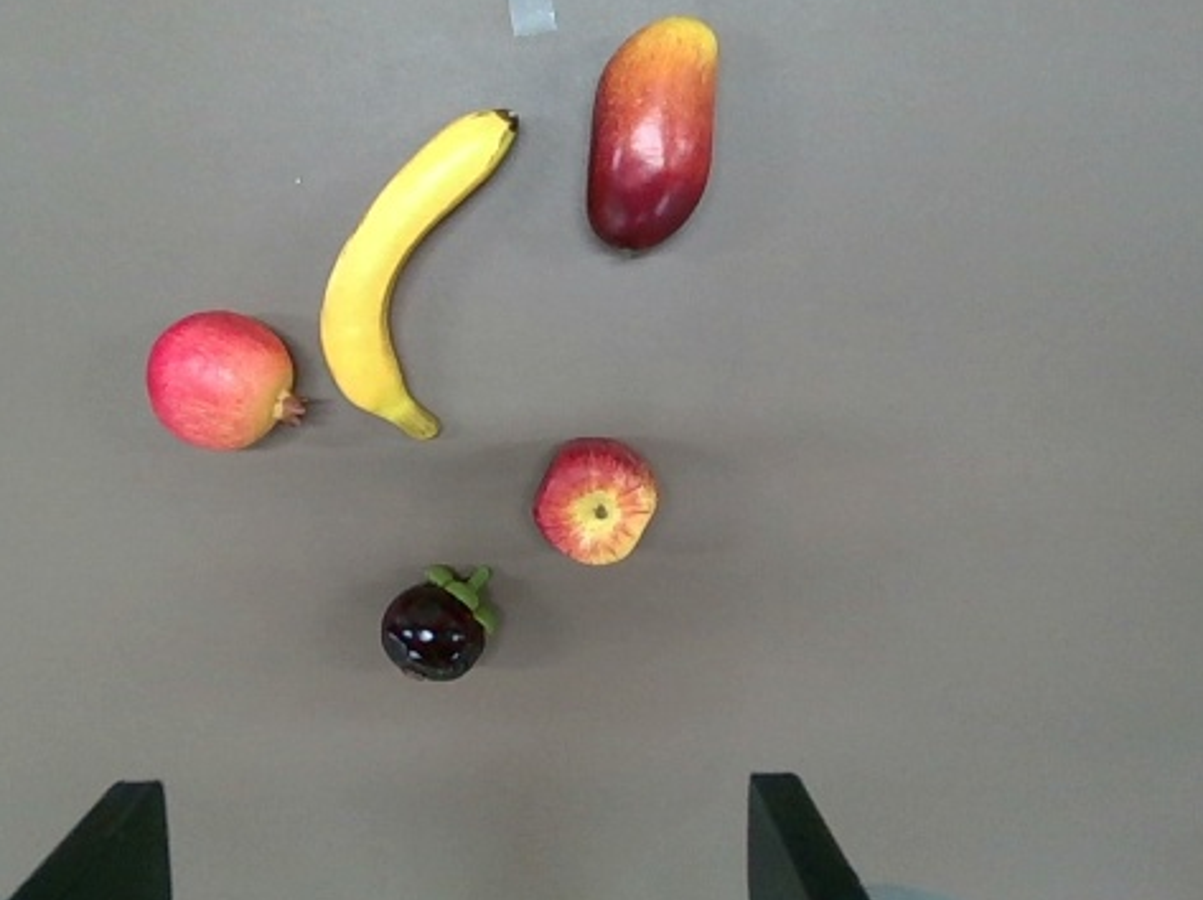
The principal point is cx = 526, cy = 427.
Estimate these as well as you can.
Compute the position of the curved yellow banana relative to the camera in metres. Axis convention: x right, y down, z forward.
[-0.033, -0.147, 0.525]

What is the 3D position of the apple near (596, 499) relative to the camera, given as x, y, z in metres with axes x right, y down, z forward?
[0.038, 0.039, 0.537]

